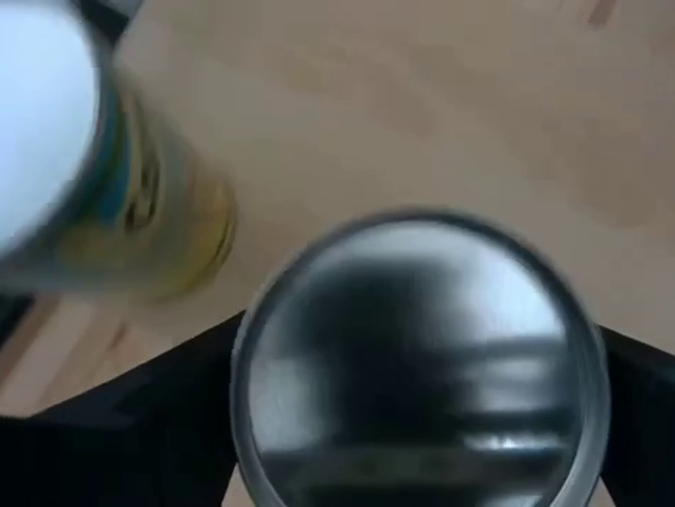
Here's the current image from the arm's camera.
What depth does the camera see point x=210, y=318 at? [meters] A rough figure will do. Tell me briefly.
Roughly 0.18 m from the viewpoint.
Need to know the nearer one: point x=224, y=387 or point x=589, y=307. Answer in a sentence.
Point x=224, y=387 is the nearer one.
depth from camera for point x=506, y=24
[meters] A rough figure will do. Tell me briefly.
Close to 0.19 m.
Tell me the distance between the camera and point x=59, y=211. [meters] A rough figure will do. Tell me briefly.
0.09 m.
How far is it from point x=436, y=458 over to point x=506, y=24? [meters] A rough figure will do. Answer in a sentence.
It's about 0.19 m.
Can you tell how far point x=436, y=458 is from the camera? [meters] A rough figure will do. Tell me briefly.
About 0.07 m.
